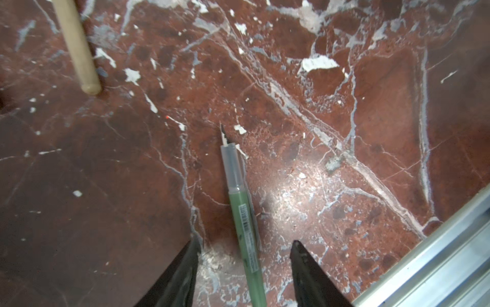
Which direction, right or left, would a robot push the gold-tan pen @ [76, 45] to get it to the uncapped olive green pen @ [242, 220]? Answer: right
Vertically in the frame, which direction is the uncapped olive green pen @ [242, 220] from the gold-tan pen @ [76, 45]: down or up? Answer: down
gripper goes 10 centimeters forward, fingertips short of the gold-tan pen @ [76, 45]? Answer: nope
